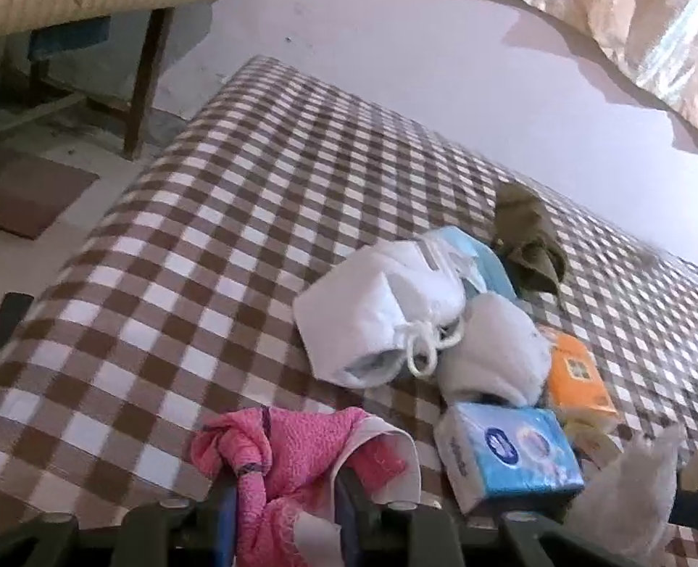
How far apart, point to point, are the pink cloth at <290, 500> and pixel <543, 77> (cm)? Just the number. 103.1
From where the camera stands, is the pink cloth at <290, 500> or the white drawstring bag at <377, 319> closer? pink cloth
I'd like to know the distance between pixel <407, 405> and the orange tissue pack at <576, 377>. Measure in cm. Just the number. 11.4
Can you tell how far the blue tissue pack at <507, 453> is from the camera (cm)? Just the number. 21.9
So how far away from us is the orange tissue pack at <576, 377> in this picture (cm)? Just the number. 28.8
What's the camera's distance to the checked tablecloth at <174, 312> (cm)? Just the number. 22.3
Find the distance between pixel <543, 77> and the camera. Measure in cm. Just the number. 95.1
